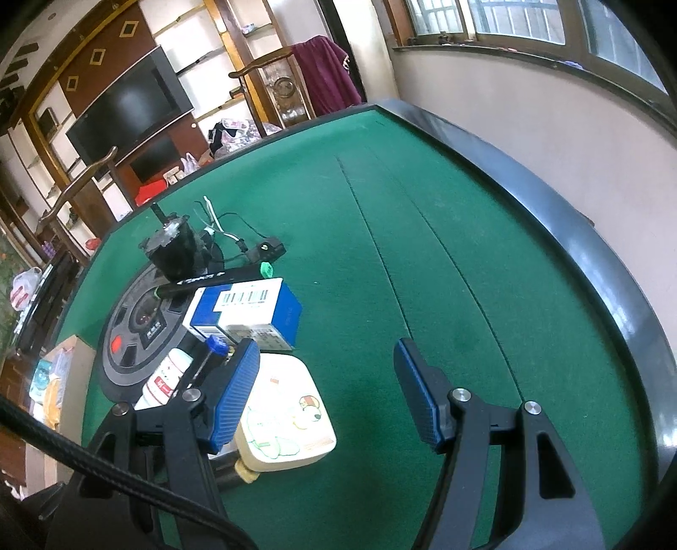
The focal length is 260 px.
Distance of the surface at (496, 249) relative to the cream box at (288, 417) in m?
approx. 0.166 meters
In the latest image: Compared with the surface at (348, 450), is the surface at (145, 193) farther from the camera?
yes
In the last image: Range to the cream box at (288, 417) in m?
approx. 0.103 meters
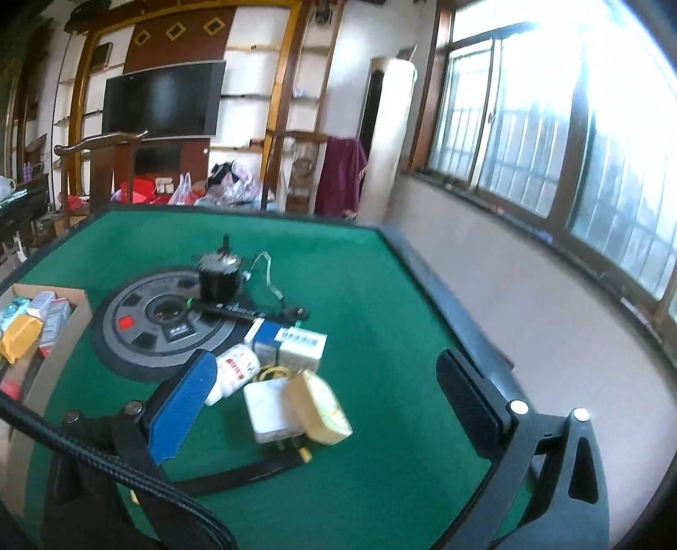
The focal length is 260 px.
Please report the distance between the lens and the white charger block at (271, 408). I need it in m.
approx. 0.180 meters
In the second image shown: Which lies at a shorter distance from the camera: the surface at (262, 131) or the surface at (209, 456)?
the surface at (209, 456)
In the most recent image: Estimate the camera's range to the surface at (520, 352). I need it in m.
approx. 0.769 meters
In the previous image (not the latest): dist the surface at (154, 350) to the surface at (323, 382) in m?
approx. 0.168 meters
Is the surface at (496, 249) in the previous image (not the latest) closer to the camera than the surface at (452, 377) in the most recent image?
no
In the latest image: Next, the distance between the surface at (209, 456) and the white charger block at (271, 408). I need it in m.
approx. 0.066 meters
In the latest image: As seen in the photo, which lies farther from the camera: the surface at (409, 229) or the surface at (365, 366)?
the surface at (409, 229)
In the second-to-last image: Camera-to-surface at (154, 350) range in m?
approx. 0.199 meters
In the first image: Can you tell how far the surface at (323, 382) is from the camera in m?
approx. 0.139 meters
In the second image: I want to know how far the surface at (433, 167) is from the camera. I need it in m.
approx. 1.617 meters
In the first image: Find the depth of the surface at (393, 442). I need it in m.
approx. 0.106 meters
